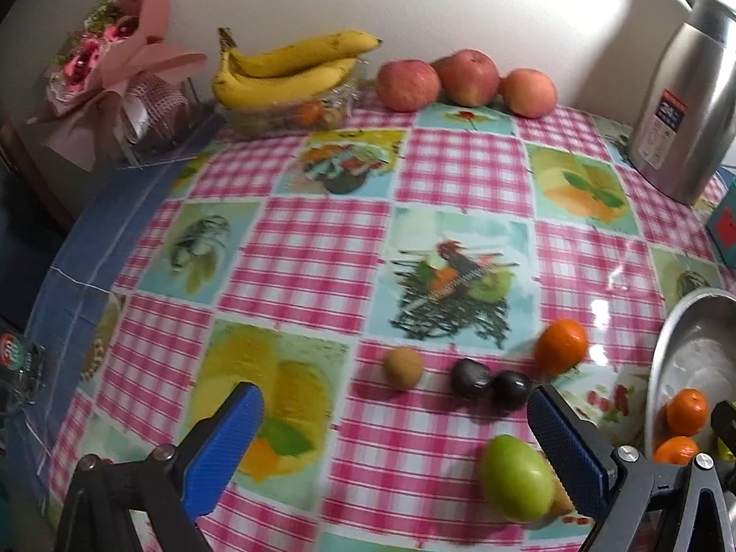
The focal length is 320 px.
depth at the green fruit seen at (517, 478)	13 centimeters
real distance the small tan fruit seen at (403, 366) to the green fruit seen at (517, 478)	9 centimeters
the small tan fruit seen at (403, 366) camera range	18 centimeters
